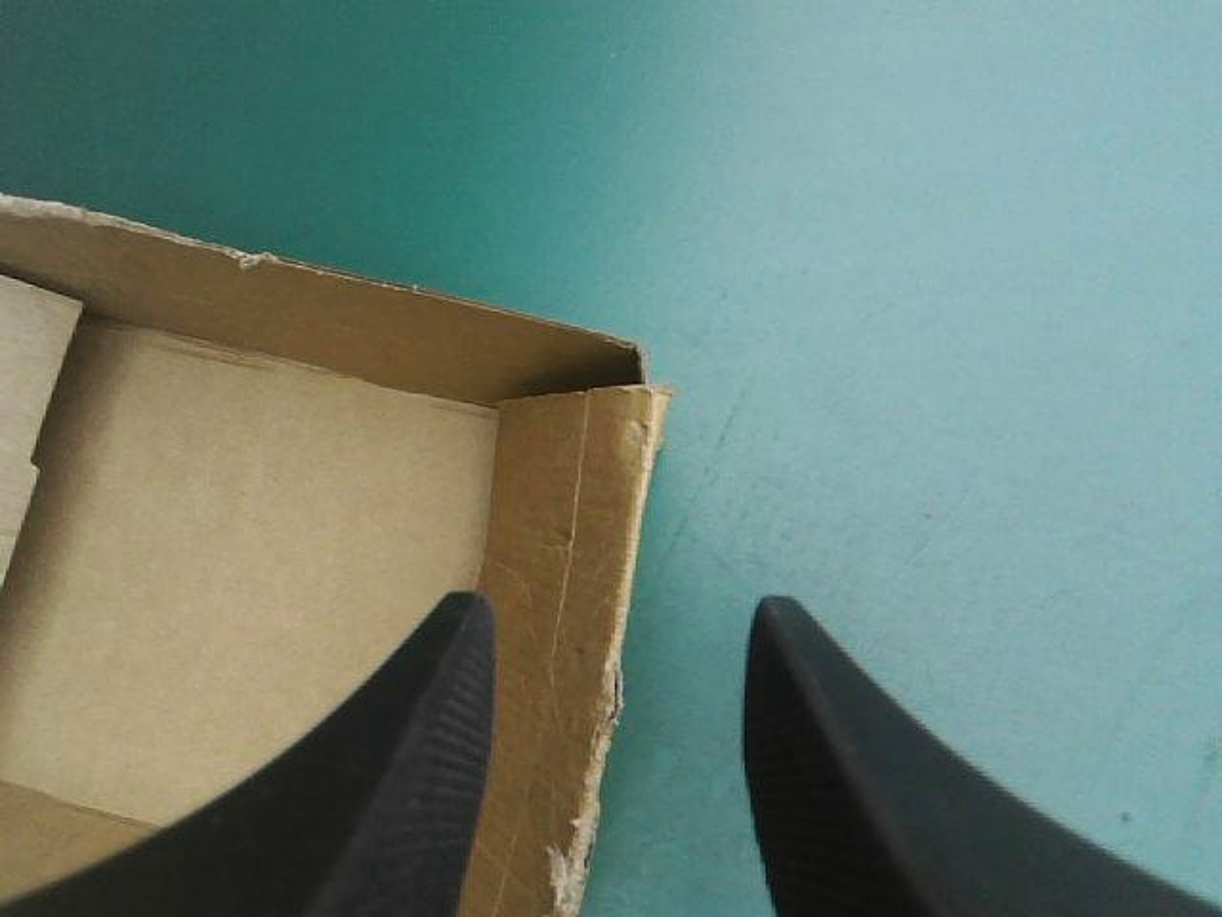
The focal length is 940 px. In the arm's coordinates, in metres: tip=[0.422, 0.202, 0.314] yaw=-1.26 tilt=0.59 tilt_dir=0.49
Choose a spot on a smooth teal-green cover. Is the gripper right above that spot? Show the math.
Smooth teal-green cover: pixel (905, 237)
Where the gripper would land: (678, 641)
Offset right in the picture ≈ 0.086 m
Offset up in the picture ≈ 0.154 m
Picture right, in the arm's axes = (cos(yaw), sin(yaw)) = (cos(-1.26), sin(-1.26)) = (0.306, -0.952)
Picture up, in the arm's axes = (-sin(yaw), cos(yaw)) = (0.952, 0.306)
Move = offset right × picture right + offset up × picture up = 0.086 × (0.306, -0.952) + 0.154 × (0.952, 0.306) = (0.173, -0.035) m
Target = tip + move = (0.422, 0.202) + (0.173, -0.035) = (0.595, 0.167) m
Length of the move = √(0.173² + (-0.035)²) = 0.177 m
Lined up (within 0.02 m)? 0.177 ≥ 0.02, so no
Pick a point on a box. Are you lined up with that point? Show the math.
Box: pixel (287, 453)
Where the gripper would land: (678, 641)
Offset right in the picture ≈ -0.143 m
Offset up in the picture ≈ 0.064 m
Picture right, in the arm's axes = (cos(yaw), sin(yaw)) = (cos(-1.26), sin(-1.26)) = (0.306, -0.952)
Picture up, in the arm's axes = (-sin(yaw), cos(yaw)) = (0.952, 0.306)
Move = offset right × picture right + offset up × picture up = -0.143 × (0.306, -0.952) + 0.064 × (0.952, 0.306) = (0.017, 0.156) m
Target = tip + move = (0.422, 0.202) + (0.017, 0.156) = (0.439, 0.358) m
Length of the move = √(0.017² + 0.156²) = 0.157 m
Lined up (within 0.02 m)? 0.157 ≥ 0.02, so no
